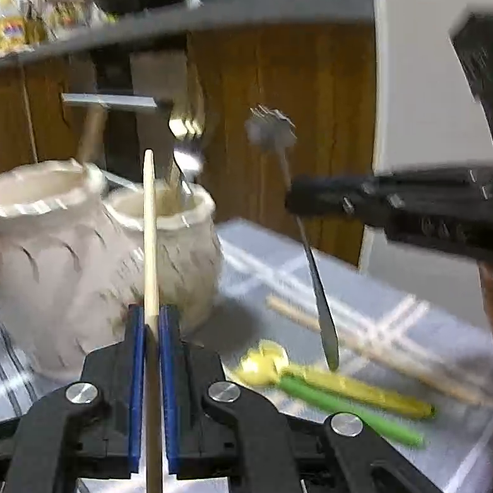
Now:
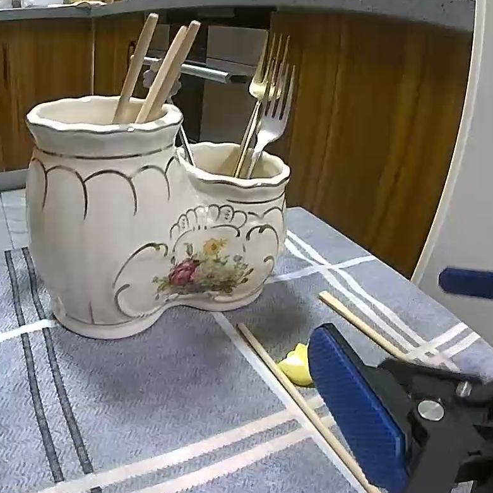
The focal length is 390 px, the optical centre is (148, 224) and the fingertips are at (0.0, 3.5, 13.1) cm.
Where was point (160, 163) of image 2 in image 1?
[92, 223]
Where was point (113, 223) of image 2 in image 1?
[62, 284]
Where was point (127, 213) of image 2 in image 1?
[72, 273]
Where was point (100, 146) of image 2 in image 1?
[37, 226]
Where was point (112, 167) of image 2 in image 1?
[52, 237]
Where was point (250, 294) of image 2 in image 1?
[199, 315]
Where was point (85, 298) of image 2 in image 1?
[53, 349]
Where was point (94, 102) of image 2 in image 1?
[27, 178]
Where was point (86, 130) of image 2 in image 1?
[22, 216]
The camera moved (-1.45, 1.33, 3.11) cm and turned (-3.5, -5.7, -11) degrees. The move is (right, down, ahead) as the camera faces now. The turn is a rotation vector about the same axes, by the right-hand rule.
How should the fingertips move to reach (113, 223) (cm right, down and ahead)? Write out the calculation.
Same point in image 1: (62, 284)
Lens distortion: small
Without the rotation = (62, 284) rotated by (3.5, 5.7, 11) degrees = (95, 246)
Shift in y = 246 - 223 = 23 px
Pixels from centre = 246 - 224 = 22 px
Depth = (focal length · move down - pixels from centre · move ahead) / shift = (390 · 1.33 - 22 · 3.11) / 23 = (518.7 - 68.42) / 23 = 450.28 / 23 = 19.6 cm
Right of the camera = (x - centre x) · depth / focal length = (113 - 148) · 19.6 / 390 = -1.8 cm
Down from the camera = (y - centre y) · depth / focal length = (223 - 224) · 19.6 / 390 = -0.1 cm
Offset = (right, down, depth) - fingertips = (-1.8, -0.1, 19.6) - (0.0, 3.5, 13.1) = (-1.8, -3.6, 6.5) cm
Between the fingers? no
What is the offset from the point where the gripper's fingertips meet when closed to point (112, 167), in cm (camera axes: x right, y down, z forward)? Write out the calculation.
Same point in image 1: (52, 237)
Lens distortion: small
Without the rotation = (52, 237) rotated by (3.5, 5.7, 11) degrees = (94, 199)
Shift in y = 199 - 167 = 32 px
Pixels from centre = 199 - 224 = -25 px
Depth = (focal length · move down - pixels from centre · move ahead) / shift = (390 · 1.33 - (-25) · 3.11) / 32 = (518.7 - (-77.75)) / 32 = 596.45 / 32 = 18.6 cm
Right of the camera = (x - centre x) · depth / focal length = (112 - 148) · 18.6 / 390 = -1.7 cm
Down from the camera = (y - centre y) · depth / focal length = (167 - 224) · 18.6 / 390 = -2.7 cm
Offset = (right, down, depth) - fingertips = (-1.7, -2.7, 18.6) - (0.0, 3.5, 13.1) = (-1.7, -6.2, 5.5) cm
Between the fingers? no
